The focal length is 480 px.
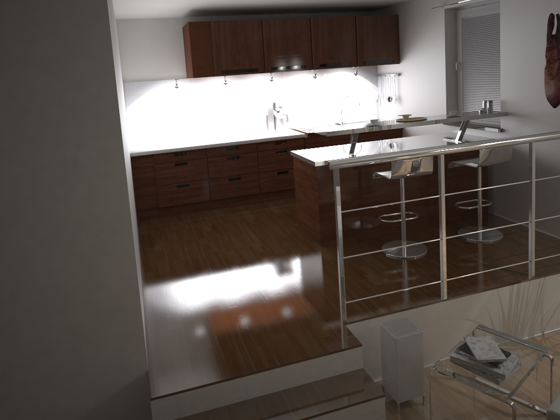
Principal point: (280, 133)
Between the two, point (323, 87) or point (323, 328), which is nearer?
point (323, 328)

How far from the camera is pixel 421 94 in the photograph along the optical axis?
5.93 m

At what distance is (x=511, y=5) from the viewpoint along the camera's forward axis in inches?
174

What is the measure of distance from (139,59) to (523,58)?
426 cm

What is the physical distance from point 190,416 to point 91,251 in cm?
101

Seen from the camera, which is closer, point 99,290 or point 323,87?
point 99,290

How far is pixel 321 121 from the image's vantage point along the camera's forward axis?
265 inches

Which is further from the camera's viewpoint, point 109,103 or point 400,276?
point 400,276

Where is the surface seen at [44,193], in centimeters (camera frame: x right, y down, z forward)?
(-120, 30, 243)

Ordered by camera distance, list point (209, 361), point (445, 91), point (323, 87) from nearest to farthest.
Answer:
point (209, 361)
point (445, 91)
point (323, 87)

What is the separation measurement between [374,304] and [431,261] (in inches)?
34.4

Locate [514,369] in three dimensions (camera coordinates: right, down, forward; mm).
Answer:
(1248, 1254, 2545)

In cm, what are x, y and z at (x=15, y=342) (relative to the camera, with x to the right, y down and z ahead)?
(-136, 107, 246)

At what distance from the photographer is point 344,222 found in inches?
174

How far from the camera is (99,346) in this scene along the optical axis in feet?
8.50

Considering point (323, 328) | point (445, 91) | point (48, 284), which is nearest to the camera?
point (48, 284)

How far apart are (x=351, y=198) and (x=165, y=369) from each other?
227 cm

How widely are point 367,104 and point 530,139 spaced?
144 inches

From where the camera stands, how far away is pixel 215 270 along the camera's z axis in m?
3.99

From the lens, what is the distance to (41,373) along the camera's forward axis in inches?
99.0

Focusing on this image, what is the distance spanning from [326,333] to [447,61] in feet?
11.8

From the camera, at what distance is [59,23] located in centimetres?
236

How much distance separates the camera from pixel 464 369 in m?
2.59
